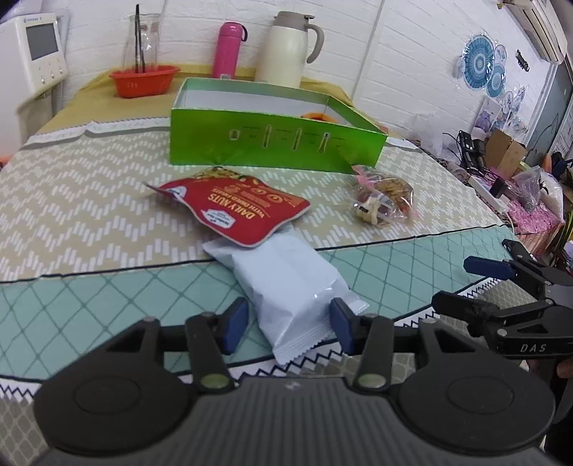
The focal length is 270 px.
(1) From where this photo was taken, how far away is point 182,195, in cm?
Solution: Approx. 21.7 cm
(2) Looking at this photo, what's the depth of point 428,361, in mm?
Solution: Approx. 63 mm
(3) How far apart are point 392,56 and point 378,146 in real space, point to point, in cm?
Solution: Approx. 73.6 cm
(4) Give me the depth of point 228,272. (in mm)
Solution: Approx. 190 mm
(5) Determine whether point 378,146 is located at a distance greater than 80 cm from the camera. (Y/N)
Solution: N
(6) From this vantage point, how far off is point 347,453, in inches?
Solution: Approx. 1.4 in
